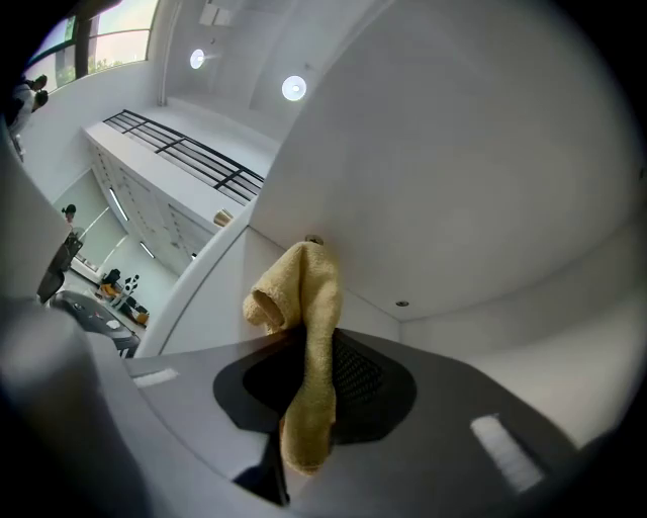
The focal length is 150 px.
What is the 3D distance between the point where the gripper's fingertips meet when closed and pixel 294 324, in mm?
15

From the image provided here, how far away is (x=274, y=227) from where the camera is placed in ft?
0.394

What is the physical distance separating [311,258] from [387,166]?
0.077 metres

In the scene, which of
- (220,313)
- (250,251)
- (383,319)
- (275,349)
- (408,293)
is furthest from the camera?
(383,319)

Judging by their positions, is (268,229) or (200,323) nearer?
(200,323)

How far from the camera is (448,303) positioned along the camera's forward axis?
136 mm

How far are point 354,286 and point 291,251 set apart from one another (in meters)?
0.081

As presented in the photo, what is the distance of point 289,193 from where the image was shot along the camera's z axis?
3.64 inches

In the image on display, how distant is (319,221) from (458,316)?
0.189 metres

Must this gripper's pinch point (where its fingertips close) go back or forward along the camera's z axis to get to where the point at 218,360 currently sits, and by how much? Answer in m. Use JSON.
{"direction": "back", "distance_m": 0.056}

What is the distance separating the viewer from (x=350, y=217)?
9.4 cm

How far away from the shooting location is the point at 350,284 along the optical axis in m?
0.158

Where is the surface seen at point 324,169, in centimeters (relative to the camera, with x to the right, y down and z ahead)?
(0.0, -4.7, 7.5)

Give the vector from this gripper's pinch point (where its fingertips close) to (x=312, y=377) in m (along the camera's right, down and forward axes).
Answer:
(0.000, 0.030, -0.017)

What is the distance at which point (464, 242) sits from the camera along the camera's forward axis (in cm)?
8.0

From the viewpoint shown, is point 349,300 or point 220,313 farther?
point 349,300

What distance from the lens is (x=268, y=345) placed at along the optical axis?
73 millimetres

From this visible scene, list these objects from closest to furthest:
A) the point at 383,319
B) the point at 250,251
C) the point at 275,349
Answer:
the point at 275,349 < the point at 250,251 < the point at 383,319

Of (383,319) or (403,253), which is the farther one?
(383,319)

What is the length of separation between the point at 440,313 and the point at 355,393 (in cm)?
15.4

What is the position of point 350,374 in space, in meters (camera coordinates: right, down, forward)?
(0.016, 0.068, 0.075)

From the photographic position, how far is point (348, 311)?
0.508ft

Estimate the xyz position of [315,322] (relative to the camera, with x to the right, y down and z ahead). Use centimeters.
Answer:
(-0.5, 4.4, 9.9)

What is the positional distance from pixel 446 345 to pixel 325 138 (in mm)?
222

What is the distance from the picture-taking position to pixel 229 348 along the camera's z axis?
0.206 ft

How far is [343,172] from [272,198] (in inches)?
2.06

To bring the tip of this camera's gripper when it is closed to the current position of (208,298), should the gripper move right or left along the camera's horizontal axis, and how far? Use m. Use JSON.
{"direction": "left", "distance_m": 0.073}
